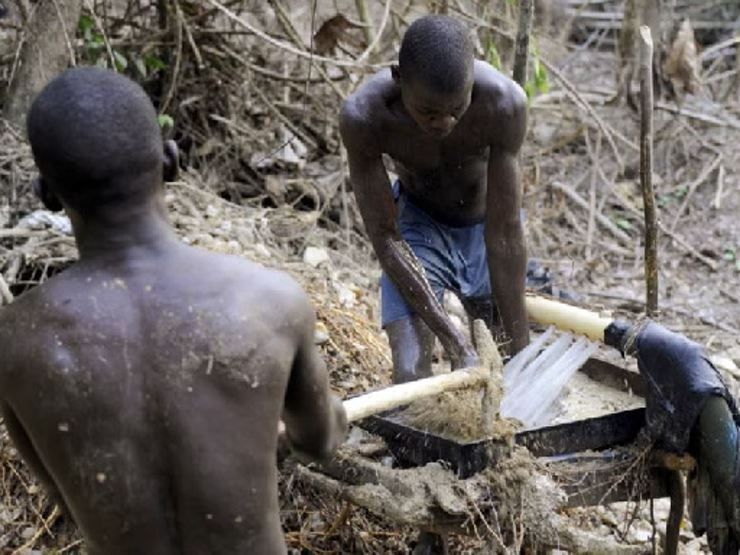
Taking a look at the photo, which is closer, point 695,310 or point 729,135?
point 695,310

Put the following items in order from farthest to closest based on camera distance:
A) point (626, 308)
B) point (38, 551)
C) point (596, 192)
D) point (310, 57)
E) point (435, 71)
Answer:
point (596, 192), point (626, 308), point (310, 57), point (38, 551), point (435, 71)

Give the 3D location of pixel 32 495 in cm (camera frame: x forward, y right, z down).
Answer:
(377, -125, 80)

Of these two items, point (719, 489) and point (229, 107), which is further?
point (229, 107)

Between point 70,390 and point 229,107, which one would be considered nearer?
point 70,390

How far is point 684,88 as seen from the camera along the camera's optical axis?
24.0 ft

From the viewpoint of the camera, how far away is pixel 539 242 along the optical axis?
726cm

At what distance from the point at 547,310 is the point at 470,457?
1.05m

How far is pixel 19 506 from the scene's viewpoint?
12.4 feet

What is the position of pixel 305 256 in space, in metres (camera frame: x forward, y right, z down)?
(5.68, -0.36, -0.12)

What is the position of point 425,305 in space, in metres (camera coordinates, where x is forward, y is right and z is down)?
(3.49, 0.19, 0.10)

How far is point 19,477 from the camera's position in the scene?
3818 millimetres

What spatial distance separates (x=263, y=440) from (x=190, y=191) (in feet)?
13.2

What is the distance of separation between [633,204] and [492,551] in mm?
5341

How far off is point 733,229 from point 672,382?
484cm

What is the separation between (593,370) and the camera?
419 cm

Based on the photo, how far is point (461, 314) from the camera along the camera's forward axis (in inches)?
224

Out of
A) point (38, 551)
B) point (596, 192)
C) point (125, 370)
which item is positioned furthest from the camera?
point (596, 192)

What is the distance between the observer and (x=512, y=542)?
3.02 meters

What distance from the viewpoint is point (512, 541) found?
9.89 feet

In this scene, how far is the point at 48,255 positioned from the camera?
482cm

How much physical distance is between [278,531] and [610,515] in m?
2.46

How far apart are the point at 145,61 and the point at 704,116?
4.65m
